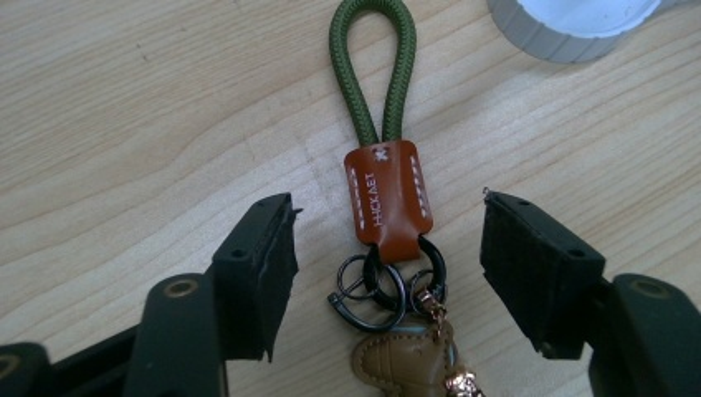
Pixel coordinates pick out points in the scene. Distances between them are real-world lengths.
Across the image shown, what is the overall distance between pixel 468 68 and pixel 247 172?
0.308 ft

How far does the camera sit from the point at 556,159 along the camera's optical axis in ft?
0.439

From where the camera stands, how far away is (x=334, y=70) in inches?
5.32

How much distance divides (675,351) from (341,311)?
3.49 inches

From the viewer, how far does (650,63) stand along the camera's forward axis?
0.139m

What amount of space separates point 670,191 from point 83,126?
22.2cm

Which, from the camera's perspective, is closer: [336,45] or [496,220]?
[496,220]

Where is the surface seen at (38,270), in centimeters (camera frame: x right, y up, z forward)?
(-11.3, -2.6, 12.9)

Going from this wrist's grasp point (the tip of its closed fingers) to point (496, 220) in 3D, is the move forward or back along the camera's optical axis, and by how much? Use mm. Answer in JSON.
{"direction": "back", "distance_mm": 24}

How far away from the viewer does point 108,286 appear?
0.127 meters

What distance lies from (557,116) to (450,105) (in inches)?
1.62

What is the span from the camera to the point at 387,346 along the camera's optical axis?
0.379ft

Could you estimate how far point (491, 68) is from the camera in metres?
0.139

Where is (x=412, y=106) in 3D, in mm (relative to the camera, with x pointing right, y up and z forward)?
(24, 35, 137)

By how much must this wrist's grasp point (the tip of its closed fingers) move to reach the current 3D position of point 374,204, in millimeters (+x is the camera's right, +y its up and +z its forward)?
(-2, 6, 7)

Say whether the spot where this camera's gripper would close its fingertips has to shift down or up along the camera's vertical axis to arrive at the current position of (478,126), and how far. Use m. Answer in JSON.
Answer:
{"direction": "up", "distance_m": 0.035}

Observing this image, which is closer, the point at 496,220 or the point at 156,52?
the point at 496,220

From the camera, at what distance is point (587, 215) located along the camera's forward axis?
130 mm

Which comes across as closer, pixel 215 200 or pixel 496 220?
pixel 496 220

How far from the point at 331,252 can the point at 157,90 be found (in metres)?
0.092

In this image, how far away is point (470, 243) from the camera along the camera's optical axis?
12.9cm

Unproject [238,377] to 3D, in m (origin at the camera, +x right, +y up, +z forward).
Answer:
(-0.038, -0.062, 0.123)

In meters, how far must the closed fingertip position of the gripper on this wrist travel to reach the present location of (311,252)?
0.030

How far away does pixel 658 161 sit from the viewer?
0.438 ft

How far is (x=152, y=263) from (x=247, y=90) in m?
0.073
